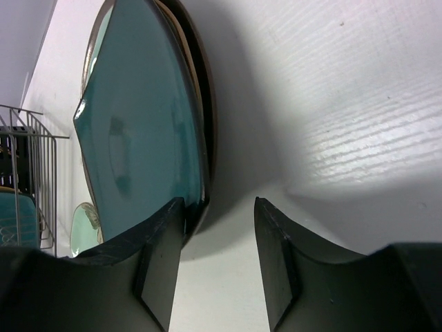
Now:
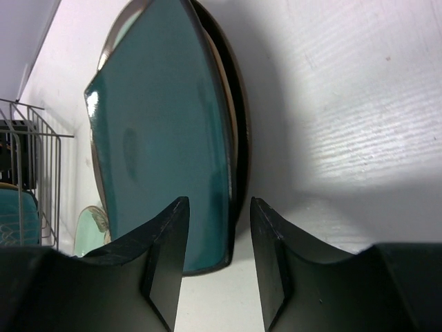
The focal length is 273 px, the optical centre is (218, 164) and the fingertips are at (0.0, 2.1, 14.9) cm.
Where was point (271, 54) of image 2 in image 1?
[238, 34]
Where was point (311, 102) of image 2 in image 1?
[277, 76]
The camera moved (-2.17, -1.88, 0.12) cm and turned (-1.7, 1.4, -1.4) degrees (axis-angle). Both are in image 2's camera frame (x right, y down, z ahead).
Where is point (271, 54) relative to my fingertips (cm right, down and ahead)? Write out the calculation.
In image 1: (238, 34)
Lens distortion: small
Without the rotation = (238, 34) rotated by (1.7, -1.4, 1.4) degrees = (235, 25)
Shift in x = 235 − 271 = -36 px
Pixels from centre = 235 − 218 = 17 px
Depth = (focal length × move right − pixels from centre × move ahead) / shift = (273 × (-2.17) − 17 × 0.12) / (-36) = (-592.41 − 2.04) / (-36) = -594.45 / (-36) = 16.5 cm
Right of the camera = (x − centre x) × depth / focal length = (271 − 218) × 16.5 / 273 = 3.2 cm
Down from the camera = (y − centre y) × depth / focal length = (54 − 164) × 16.5 / 273 = -6.6 cm
Offset = (right, down, depth) − fingertips = (3.2, -6.6, 16.5) − (0.0, 2.1, 14.9) = (3.2, -8.7, 1.6) cm
Would the fingertips close on that exact spot? no
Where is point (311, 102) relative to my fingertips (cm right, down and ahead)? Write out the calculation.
In image 1: (277, 76)
Lens distortion: small
Without the rotation = (277, 76) rotated by (1.7, -1.4, 1.4) degrees = (273, 69)
Shift in x = 273 − 311 = -38 px
Pixels from centre = 273 − 218 = 55 px
Depth = (focal length × move right − pixels from centre × move ahead) / shift = (273 × (-2.17) − 55 × 0.12) / (-38) = (-592.41 − 6.6) / (-38) = -599.01 / (-38) = 15.8 cm
Right of the camera = (x − centre x) × depth / focal length = (311 − 218) × 15.8 / 273 = 5.4 cm
Down from the camera = (y − centre y) × depth / focal length = (102 − 164) × 15.8 / 273 = -3.6 cm
Offset = (right, down, depth) − fingertips = (5.4, -3.6, 15.8) − (0.0, 2.1, 14.9) = (5.4, -5.7, 0.9) cm
Would the fingertips close on that exact spot? no
